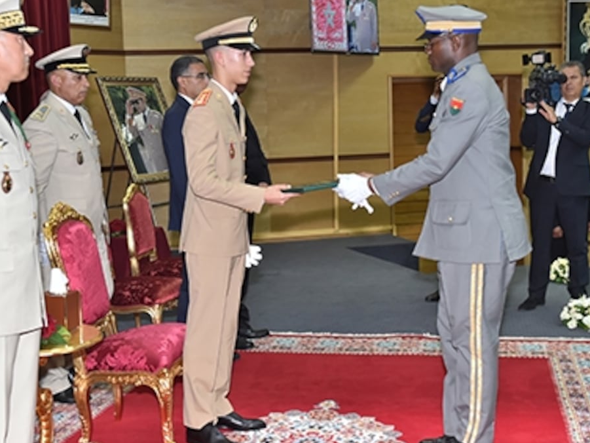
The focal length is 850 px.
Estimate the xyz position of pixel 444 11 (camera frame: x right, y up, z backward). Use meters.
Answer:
(0.54, 0.77, -3.15)

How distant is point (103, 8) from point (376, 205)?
12.1 ft

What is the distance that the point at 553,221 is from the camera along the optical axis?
233 inches

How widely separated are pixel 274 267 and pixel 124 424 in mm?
4123

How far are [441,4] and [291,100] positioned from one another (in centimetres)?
195

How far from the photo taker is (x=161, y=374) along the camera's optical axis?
130 inches

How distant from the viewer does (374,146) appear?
9579 mm

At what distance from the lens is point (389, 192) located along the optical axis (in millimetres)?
3276

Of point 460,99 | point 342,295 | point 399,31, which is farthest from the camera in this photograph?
point 399,31

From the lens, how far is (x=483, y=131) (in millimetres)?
3114

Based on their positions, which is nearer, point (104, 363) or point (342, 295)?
point (104, 363)

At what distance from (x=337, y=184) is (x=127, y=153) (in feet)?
11.3

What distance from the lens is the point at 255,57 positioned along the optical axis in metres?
9.02

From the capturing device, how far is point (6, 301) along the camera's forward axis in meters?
2.37

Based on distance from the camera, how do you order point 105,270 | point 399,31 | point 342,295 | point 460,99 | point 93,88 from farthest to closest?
point 399,31
point 93,88
point 342,295
point 105,270
point 460,99

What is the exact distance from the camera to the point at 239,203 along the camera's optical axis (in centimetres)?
317

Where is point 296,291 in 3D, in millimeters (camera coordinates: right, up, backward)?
(15, -555, -6737)

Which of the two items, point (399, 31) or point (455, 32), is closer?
point (455, 32)

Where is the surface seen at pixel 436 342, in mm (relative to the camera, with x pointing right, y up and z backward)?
(822, -703, -5008)

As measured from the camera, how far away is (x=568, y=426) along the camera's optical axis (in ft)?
11.9

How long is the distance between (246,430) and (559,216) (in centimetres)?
319

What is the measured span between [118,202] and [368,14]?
325 centimetres

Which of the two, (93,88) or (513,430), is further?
(93,88)
